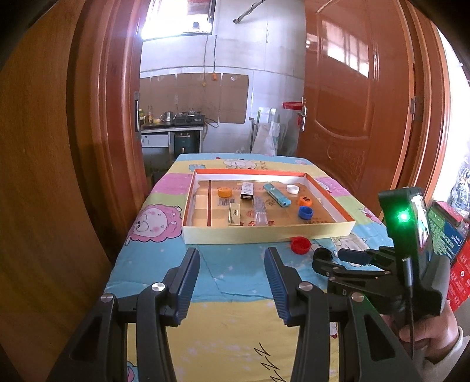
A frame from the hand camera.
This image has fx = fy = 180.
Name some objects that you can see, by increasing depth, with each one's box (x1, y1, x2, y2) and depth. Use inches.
- red bottle cap: [291, 237, 311, 255], 10.2 in
- blue bottle cap: [298, 206, 313, 220], 13.3 in
- teal plastic lighter: [263, 183, 291, 207], 13.9 in
- small white box: [241, 182, 254, 200], 14.3 in
- orange bottle cap: [217, 187, 232, 198], 14.5 in
- white bottle cap: [286, 184, 300, 194], 16.1 in
- black gas stove: [172, 111, 205, 127], 63.2 in

